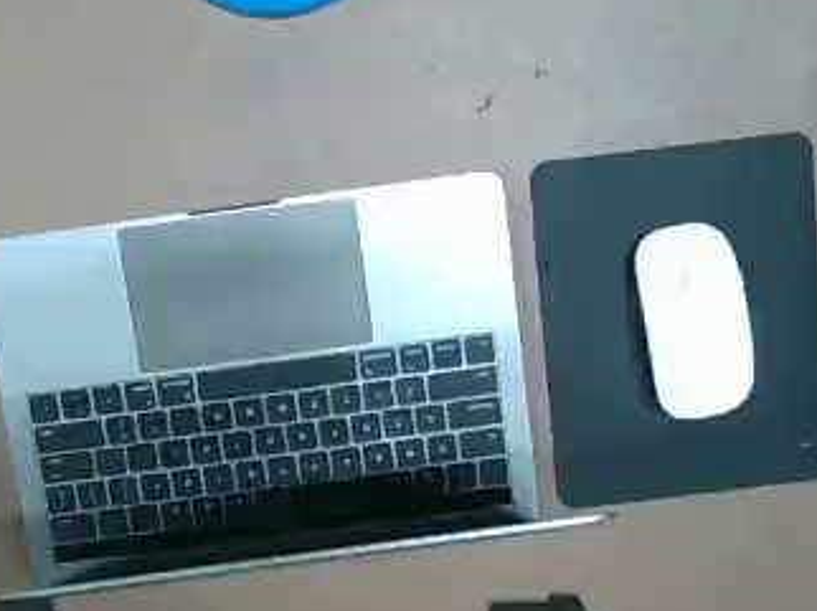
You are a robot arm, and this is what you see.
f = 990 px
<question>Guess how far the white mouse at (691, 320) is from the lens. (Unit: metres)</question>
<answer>0.550</answer>
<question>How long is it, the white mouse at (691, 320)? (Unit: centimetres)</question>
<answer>11.3</answer>
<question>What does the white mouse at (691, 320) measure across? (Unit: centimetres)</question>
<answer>5.8</answer>
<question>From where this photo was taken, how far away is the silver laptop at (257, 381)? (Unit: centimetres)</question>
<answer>57.4</answer>
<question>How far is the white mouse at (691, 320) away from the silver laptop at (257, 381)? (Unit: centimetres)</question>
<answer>24.9</answer>
